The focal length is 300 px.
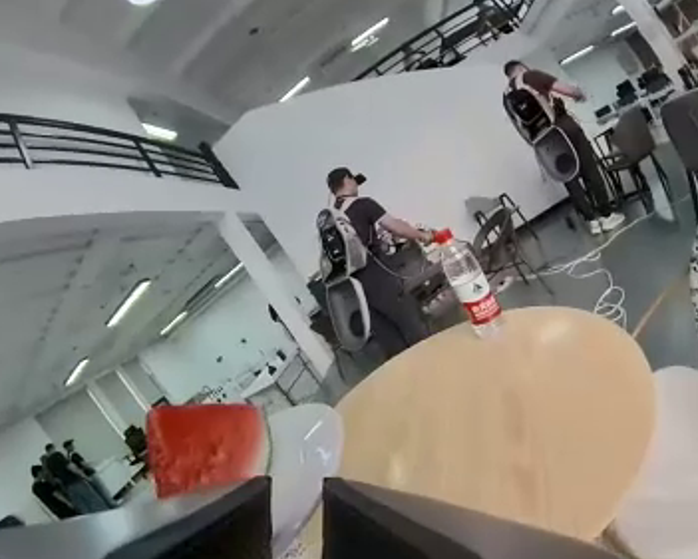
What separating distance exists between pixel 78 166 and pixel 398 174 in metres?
3.371

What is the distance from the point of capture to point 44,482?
2.670 metres

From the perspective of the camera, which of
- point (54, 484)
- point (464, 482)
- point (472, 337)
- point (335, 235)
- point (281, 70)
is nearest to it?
point (464, 482)

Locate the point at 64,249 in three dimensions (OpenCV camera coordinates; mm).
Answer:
(-2464, -380, 1984)

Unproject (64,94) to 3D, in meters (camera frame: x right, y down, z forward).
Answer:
(-2.967, -2.252, 2.265)

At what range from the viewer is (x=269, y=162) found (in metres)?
4.019

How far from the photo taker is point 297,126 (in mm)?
3848

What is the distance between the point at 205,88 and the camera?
5.544 m

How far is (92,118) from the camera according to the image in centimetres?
250.9

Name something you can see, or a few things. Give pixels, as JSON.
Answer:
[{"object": "watermelon", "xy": [201, 448]}]

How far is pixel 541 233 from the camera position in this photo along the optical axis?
3180 mm

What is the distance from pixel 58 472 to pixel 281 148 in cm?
630.0

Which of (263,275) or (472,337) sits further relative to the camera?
(263,275)

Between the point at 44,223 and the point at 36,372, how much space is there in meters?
3.780

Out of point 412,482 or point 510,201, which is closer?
point 412,482

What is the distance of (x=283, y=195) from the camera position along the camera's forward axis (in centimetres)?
407.7

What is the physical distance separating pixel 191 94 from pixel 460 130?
15.468 feet

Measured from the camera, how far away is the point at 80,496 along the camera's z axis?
2966mm
